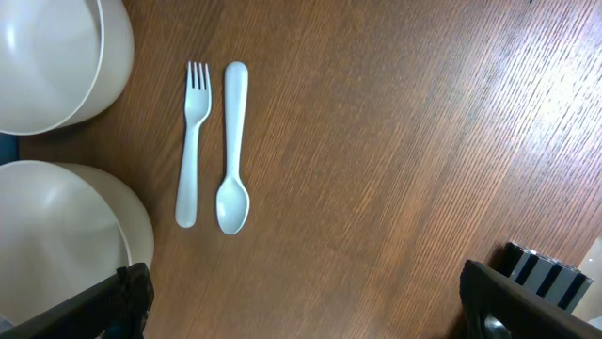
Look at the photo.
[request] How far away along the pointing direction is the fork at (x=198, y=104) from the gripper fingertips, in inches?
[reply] 8.5 in forward.
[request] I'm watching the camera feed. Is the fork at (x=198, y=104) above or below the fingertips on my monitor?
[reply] The fork at (x=198, y=104) appears above the fingertips in the photo.
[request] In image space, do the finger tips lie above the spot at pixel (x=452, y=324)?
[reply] Yes.
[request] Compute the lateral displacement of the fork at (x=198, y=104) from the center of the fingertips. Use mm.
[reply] Roughly 97 mm to the left.
